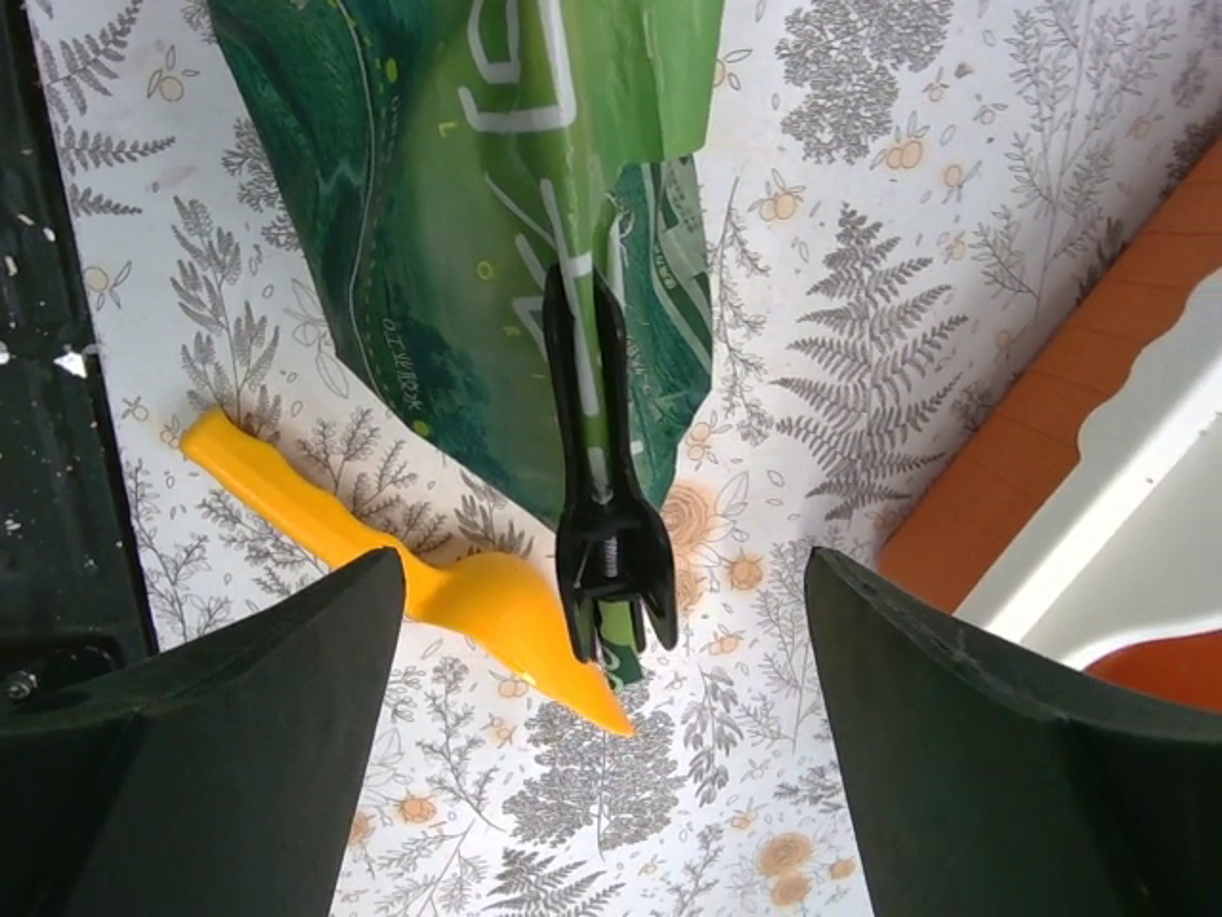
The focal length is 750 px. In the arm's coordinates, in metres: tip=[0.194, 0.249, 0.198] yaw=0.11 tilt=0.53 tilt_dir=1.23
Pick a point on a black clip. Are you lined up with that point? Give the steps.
Black clip: pixel (613, 543)
Spot straight below the gripper: (604, 563)
Error right in the image ≈ 0.002 m
Error up in the image ≈ 0.005 m
Image right, in the arm's axes = (cos(yaw), sin(yaw)) = (cos(0.11), sin(0.11)) = (0.994, 0.110)
Image up, in the arm's axes = (-sin(yaw), cos(yaw)) = (-0.110, 0.994)
Move = error right · image right + error up · image up = 0.002 · (0.994, 0.110) + 0.005 · (-0.110, 0.994) = (0.001, 0.005) m
Target = tip + move = (0.194, 0.249) + (0.001, 0.005) = (0.195, 0.254) m
Length of the move = √(0.001² + 0.005²) = 0.005 m
Lined up (within 0.02 m)? 0.005 < 0.02, so yes
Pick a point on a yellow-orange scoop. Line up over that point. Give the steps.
Yellow-orange scoop: pixel (493, 600)
Spot straight below the gripper: (604, 563)
Error right in the image ≈ -0.015 m
Error up in the image ≈ -0.095 m
Image right, in the arm's axes = (cos(yaw), sin(yaw)) = (cos(0.11), sin(0.11)) = (0.994, 0.110)
Image up, in the arm's axes = (-sin(yaw), cos(yaw)) = (-0.110, 0.994)
Move = error right · image right + error up · image up = -0.015 · (0.994, 0.110) + (-0.095) · (-0.110, 0.994) = (-0.004, -0.096) m
Target = tip + move = (0.194, 0.249) + (-0.004, -0.096) = (0.190, 0.153) m
Length of the move = √((-0.004)² + (-0.096)²) = 0.096 m
Lined up before the move (within 0.02 m)? 0.096 ≥ 0.02, so no
